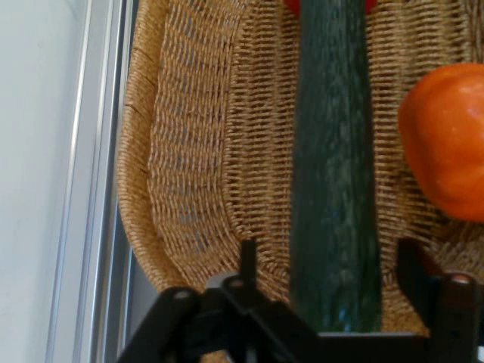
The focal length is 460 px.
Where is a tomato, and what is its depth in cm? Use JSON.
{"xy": [450, 144], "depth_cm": 22.3}
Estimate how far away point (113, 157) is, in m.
0.443
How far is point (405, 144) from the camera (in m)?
0.262
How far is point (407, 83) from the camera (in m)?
0.314
